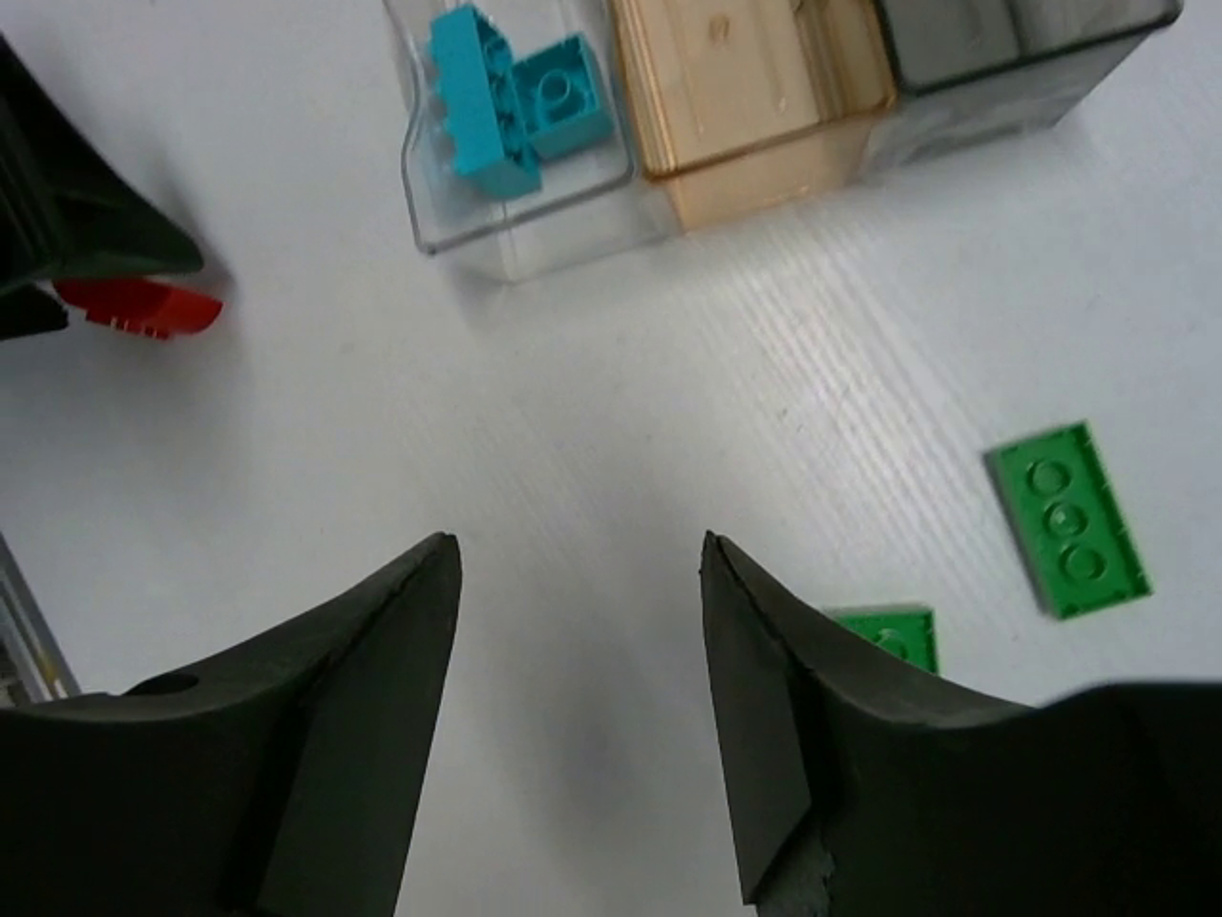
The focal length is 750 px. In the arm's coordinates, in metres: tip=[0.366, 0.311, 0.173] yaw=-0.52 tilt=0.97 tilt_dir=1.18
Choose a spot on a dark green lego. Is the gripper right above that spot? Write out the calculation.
Dark green lego: pixel (1054, 488)
Where the gripper would land: (662, 539)
Offset right in the picture ~ 0.141 m
Offset up in the picture ~ 0.021 m
Picture right, in the arm's axes = (cos(yaw), sin(yaw)) = (cos(-0.52), sin(-0.52)) = (0.868, -0.497)
Picture up, in the arm's axes = (-sin(yaw), cos(yaw)) = (0.497, 0.868)
Move = offset right * picture right + offset up * picture up = 0.141 * (0.868, -0.497) + 0.021 * (0.497, 0.868) = (0.133, -0.052) m
Target = tip + move = (0.366, 0.311) + (0.133, -0.052) = (0.499, 0.259) m
Length of the move = sqrt(0.133**2 + (-0.052)**2) = 0.143 m
Lined up (within 0.02 m)? 0.143 >= 0.02, so no
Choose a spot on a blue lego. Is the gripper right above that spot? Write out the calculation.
Blue lego: pixel (558, 81)
Where the gripper would land: (662, 539)
Offset right in the picture ~ -0.037 m
Offset up in the picture ~ 0.173 m
Picture right, in the arm's axes = (cos(yaw), sin(yaw)) = (cos(-0.52), sin(-0.52)) = (0.868, -0.497)
Picture up, in the arm's axes = (-sin(yaw), cos(yaw)) = (0.497, 0.868)
Move = offset right * picture right + offset up * picture up = -0.037 * (0.868, -0.497) + 0.173 * (0.497, 0.868) = (0.054, 0.169) m
Target = tip + move = (0.366, 0.311) + (0.054, 0.169) = (0.420, 0.480) m
Length of the move = sqrt(0.054**2 + 0.169**2) = 0.177 m
Lined up (within 0.02 m)? 0.177 >= 0.02, so no
